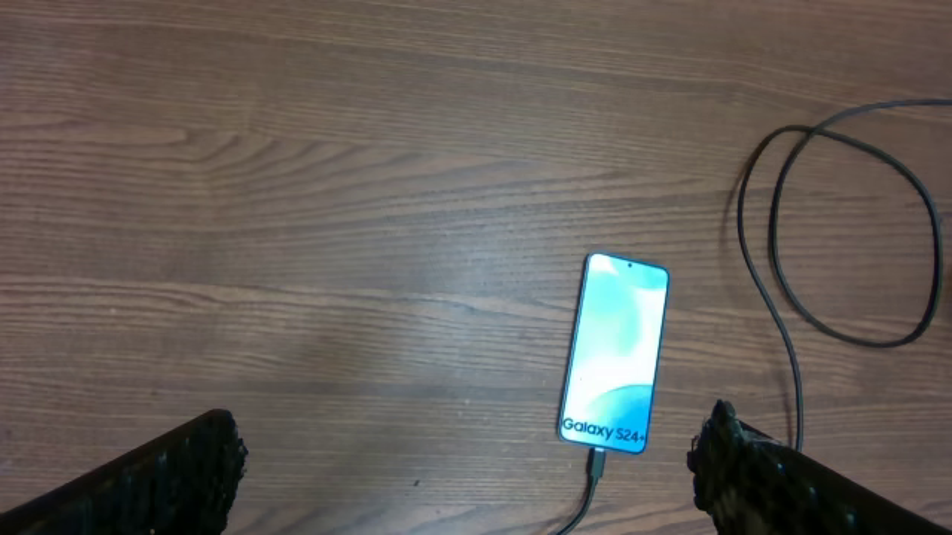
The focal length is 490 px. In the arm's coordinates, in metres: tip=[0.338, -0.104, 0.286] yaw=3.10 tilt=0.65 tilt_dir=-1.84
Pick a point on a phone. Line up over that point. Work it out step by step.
Phone: pixel (613, 352)
Spot straight below the gripper: (410, 372)
Gap right in the image: about 0.165 m
Gap up in the image: about 0.017 m
Image right, in the arm's axes = (cos(yaw), sin(yaw)) = (cos(3.10), sin(3.10)) = (-0.999, 0.042)
Image up, in the arm's axes = (-sin(yaw), cos(yaw)) = (-0.042, -0.999)
Move = gap right * image right + gap up * image up = 0.165 * (-0.999, 0.042) + 0.017 * (-0.042, -0.999) = (-0.166, -0.010) m
Goal = tip + move = (0.338, -0.104) + (-0.166, -0.010) = (0.172, -0.114) m
Distance to move = sqrt((-0.166)^2 + (-0.010)^2) = 0.166 m
Lined up to begin with (within 0.02 m)? 0.166 >= 0.02, so no
